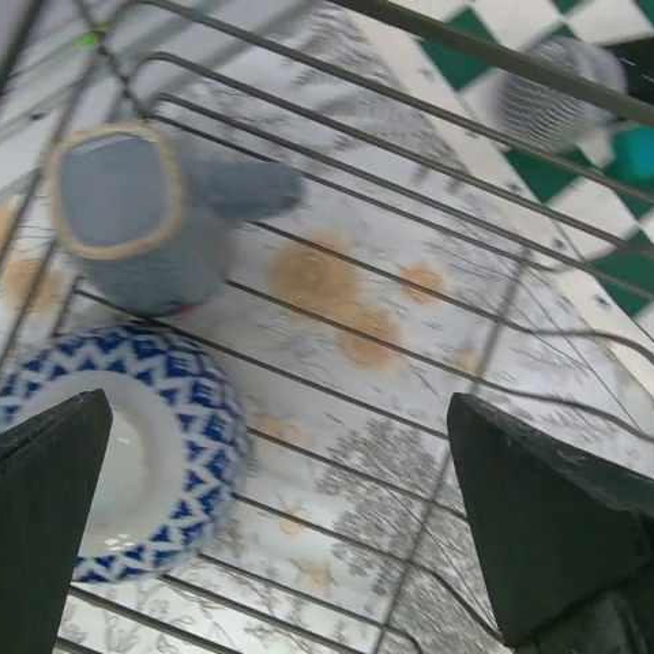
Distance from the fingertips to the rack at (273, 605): 17.8 centimetres.
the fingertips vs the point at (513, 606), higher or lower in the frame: Higher.
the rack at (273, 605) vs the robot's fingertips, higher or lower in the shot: Lower.
